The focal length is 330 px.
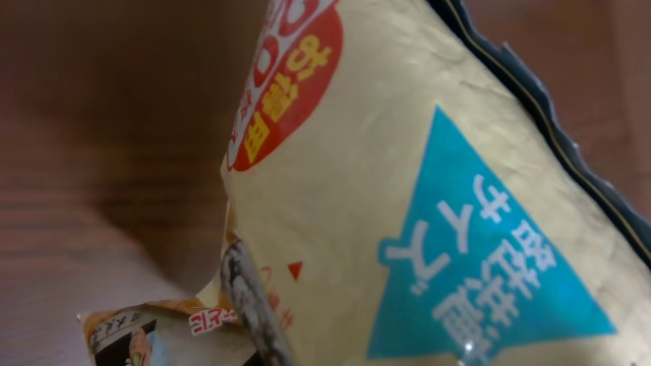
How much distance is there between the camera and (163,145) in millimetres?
221

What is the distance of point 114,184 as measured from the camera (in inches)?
8.08

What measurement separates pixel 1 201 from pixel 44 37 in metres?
0.10

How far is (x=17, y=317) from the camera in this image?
179 millimetres

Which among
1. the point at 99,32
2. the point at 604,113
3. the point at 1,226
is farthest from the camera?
the point at 604,113

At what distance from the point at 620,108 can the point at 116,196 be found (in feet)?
2.38

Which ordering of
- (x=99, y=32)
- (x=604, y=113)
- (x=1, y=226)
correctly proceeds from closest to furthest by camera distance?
(x=1, y=226) → (x=99, y=32) → (x=604, y=113)

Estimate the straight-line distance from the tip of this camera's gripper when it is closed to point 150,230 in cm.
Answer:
16.5

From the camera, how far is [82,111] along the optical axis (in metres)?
0.20

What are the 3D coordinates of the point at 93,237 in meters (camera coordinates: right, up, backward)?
(-0.142, -0.033, -0.198)

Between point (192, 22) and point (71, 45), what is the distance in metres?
0.08

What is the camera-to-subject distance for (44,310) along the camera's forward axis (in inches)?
7.28

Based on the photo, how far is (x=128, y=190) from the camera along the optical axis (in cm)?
20.9

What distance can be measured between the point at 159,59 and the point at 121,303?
0.530 ft

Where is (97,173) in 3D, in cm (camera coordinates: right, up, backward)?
(-14.2, 0.6, -20.1)

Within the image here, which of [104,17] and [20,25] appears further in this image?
[104,17]

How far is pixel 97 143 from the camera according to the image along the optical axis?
202 mm

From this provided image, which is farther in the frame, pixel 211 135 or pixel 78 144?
pixel 211 135

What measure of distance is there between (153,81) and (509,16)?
470 mm

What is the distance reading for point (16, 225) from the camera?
18.1cm

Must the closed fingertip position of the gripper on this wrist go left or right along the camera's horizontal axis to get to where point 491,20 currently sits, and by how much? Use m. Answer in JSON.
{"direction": "right", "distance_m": 0.217}

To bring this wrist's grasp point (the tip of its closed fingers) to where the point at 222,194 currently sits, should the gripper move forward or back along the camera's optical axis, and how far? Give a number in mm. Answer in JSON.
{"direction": "forward", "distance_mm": 145}

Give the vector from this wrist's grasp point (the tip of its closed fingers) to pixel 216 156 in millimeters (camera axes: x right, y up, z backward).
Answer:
(-79, 54, -143)

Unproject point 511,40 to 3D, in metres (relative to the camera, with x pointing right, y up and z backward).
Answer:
(0.254, 0.199, -0.453)

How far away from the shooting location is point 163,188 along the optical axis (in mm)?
220

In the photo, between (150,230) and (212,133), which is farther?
(212,133)

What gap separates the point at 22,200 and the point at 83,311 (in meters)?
0.07
